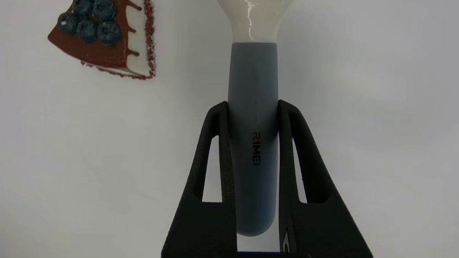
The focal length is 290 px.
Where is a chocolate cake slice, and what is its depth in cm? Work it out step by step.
Location: (102, 31)
Opposite edges: (57, 20), (153, 20)
Size in the image = 153 - 57 = 96 px
Actual size: about 6.7 cm
Depth = focal length * actual size / size in the image = 290 * 6.7 / 96 = 20.2 cm
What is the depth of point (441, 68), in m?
0.186
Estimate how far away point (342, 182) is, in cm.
20.2
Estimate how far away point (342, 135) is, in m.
0.201
